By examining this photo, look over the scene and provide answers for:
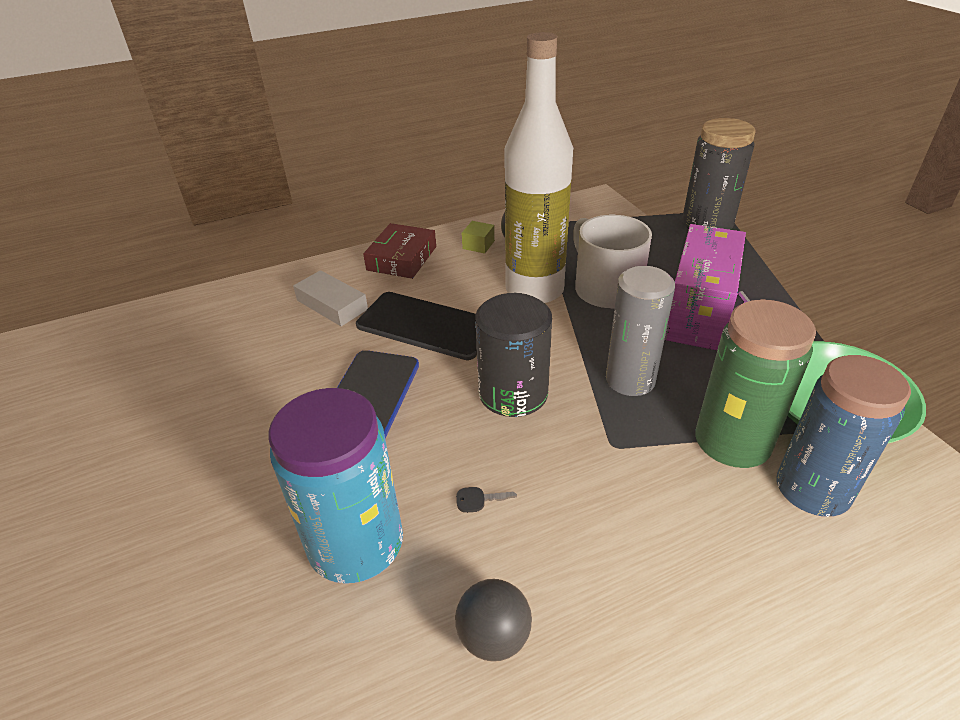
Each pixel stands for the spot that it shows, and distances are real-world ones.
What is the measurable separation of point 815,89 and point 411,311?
3510 mm

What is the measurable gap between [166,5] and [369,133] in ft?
3.91

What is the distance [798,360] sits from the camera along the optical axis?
526mm

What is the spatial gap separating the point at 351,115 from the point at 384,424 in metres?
3.08

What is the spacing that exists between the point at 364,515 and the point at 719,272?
470 millimetres

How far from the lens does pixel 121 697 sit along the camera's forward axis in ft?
1.56

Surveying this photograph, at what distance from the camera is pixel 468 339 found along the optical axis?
75.6 centimetres

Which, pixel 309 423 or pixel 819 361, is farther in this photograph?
pixel 819 361

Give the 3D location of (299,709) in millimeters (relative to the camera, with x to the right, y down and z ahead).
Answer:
(-129, 250, 465)

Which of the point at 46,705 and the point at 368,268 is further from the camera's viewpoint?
the point at 368,268

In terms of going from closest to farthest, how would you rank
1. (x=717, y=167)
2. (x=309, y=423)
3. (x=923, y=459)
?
(x=309, y=423) < (x=923, y=459) < (x=717, y=167)

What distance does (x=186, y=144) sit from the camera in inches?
93.27

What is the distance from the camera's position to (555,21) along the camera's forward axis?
4.58m

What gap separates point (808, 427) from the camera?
53.0cm

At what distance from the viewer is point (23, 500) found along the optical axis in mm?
612

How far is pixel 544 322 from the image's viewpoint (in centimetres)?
61.2

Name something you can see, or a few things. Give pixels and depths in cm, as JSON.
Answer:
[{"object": "ball", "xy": [493, 620], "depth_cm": 45.4}, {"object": "box", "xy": [400, 250], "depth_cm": 86.9}]

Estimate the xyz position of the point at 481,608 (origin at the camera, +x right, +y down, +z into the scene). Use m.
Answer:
(0.001, 0.176, 0.460)
